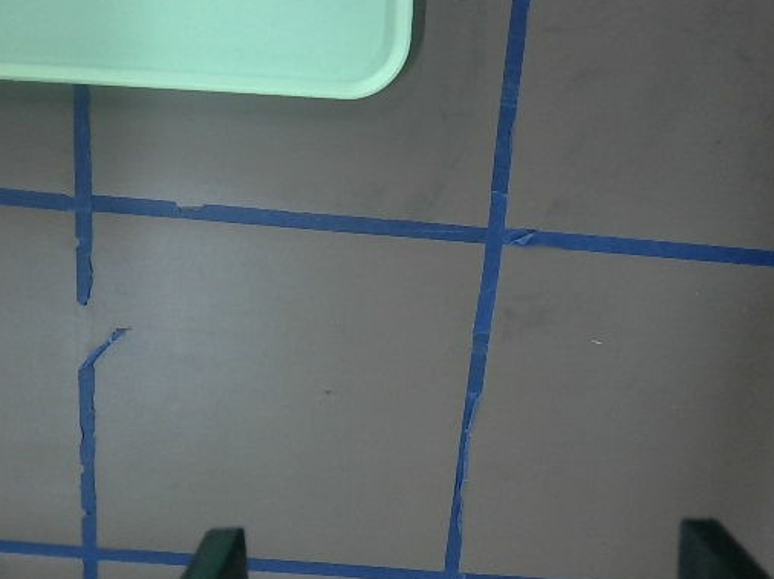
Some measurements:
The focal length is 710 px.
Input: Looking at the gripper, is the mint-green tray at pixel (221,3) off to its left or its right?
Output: left
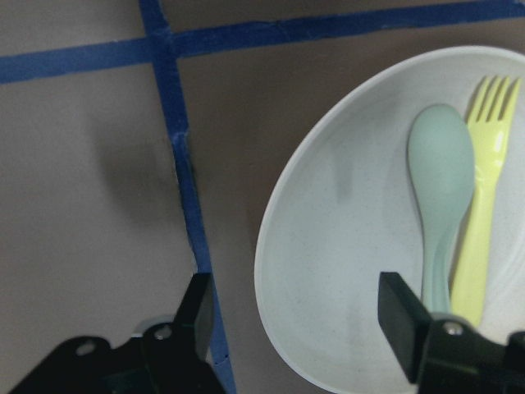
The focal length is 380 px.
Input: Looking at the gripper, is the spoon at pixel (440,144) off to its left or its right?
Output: right
